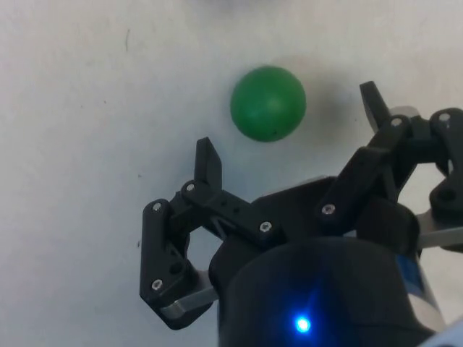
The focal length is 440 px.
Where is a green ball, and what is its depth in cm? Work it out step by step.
Pixel: (268, 105)
Endpoints: (240, 131), (295, 77)
Size in the image = √((295 − 240)² + (131 − 77)²) = 77 px
Physical size ≈ 4.3 cm
Distance = focal length × physical size ÷ size in the image = 440 × 4.3 ÷ 77 = 24.6 cm
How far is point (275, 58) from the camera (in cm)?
26.2
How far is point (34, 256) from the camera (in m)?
0.38
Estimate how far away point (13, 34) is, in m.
0.25
